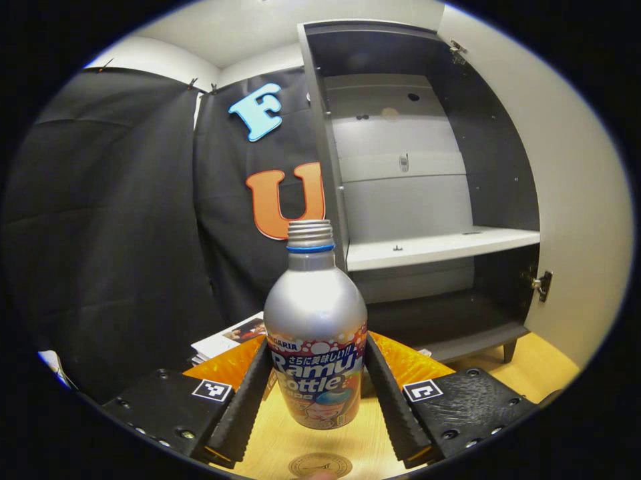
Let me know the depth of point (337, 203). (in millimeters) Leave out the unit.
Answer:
257
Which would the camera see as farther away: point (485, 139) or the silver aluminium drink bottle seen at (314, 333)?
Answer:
point (485, 139)
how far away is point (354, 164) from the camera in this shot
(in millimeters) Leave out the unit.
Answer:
495
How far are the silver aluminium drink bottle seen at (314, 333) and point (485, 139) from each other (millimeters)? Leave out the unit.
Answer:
510
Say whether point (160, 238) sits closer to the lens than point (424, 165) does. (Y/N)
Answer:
N
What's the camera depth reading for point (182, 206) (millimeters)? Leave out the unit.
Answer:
691
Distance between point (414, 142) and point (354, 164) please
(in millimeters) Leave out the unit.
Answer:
181
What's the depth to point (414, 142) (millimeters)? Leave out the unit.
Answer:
465
